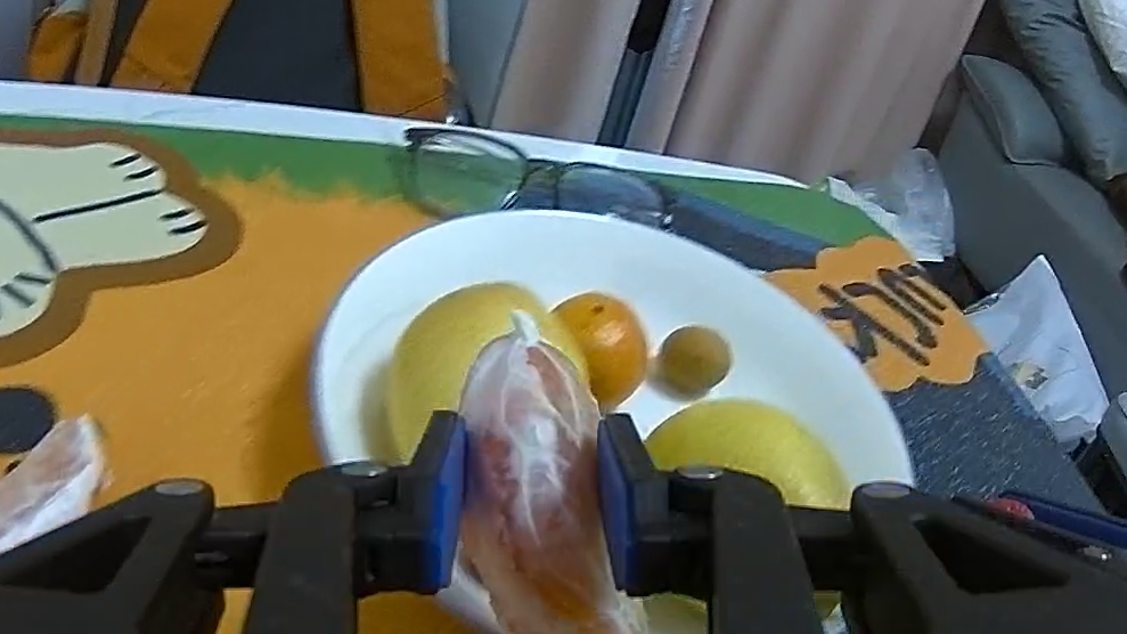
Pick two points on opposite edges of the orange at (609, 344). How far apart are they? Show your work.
Real size ≈ 3.9 cm
Opposite edges: (585, 293), (632, 392)
Size in the image = √((632 − 585)² + (392 − 293)²) = 110 px
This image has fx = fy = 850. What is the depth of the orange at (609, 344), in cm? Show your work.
Distance from the camera = focal length × real size ÷ size in the image = 850 × 3.9 ÷ 110 = 30.1 cm
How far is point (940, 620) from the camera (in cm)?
6.3
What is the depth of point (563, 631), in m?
0.131
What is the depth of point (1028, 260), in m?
1.607
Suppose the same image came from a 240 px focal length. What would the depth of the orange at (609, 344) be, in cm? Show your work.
Distance from the camera = focal length × real size ÷ size in the image = 240 × 3.9 ÷ 110 = 8.5 cm
